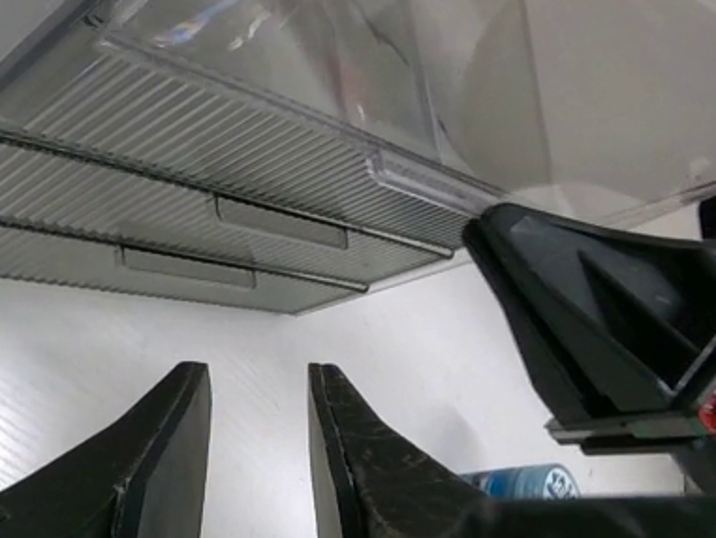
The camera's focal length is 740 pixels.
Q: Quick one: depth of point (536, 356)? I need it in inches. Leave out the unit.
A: 10.1
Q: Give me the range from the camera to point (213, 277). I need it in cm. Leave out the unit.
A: 30.3
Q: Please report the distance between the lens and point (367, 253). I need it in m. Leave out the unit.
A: 0.320
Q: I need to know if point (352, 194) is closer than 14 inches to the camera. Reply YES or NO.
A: YES
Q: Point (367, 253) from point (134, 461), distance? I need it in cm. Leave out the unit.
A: 23.6
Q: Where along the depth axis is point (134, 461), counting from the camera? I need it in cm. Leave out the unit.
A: 8.9
